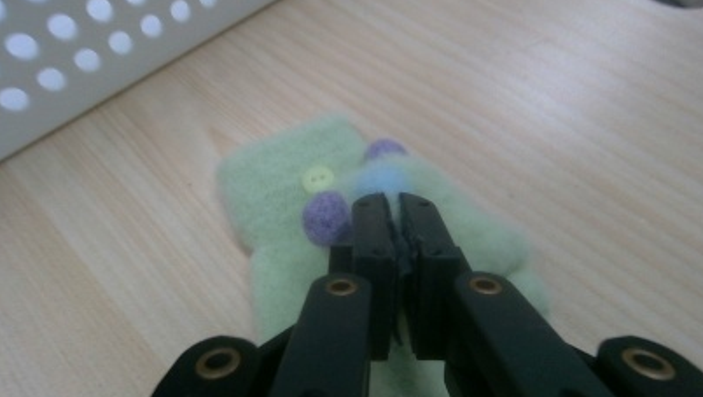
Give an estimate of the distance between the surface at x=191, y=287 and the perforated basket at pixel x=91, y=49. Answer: ~10.5 cm
